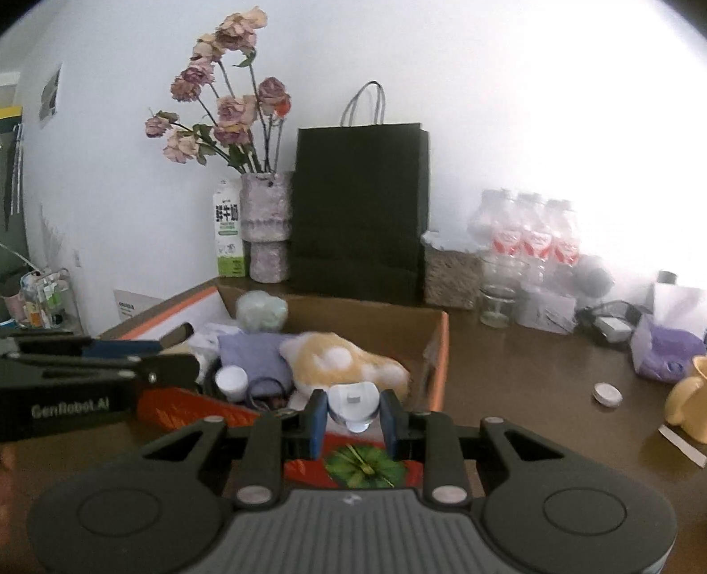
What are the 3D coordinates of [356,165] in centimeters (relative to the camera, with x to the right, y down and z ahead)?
(0.5, -22.2, 57.8)

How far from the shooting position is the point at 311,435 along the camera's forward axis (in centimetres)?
9.0

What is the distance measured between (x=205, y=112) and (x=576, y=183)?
92.7 cm

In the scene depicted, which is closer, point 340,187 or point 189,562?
point 189,562

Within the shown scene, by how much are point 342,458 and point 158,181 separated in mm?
1050

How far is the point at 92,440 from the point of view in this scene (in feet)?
0.782

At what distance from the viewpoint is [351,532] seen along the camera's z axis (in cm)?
4.3

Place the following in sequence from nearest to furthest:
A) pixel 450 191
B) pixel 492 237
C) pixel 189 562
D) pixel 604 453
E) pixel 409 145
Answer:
pixel 189 562 → pixel 604 453 → pixel 409 145 → pixel 492 237 → pixel 450 191

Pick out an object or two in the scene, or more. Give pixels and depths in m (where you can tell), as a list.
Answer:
- purple pack [664,358]
- yellow mug [692,398]
- glass jar [497,296]
- small round cap [607,394]: 0.309 m

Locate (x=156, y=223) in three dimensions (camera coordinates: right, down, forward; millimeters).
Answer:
(-654, -226, 958)

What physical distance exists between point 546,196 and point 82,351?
724mm

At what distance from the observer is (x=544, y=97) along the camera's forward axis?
49.9 cm

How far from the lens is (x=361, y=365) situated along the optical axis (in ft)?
0.888

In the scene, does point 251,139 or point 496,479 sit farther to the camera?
point 251,139

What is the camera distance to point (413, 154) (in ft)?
1.727

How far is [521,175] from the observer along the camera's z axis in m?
0.571

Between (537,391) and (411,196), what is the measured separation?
36.6 cm

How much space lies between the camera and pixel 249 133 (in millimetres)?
570
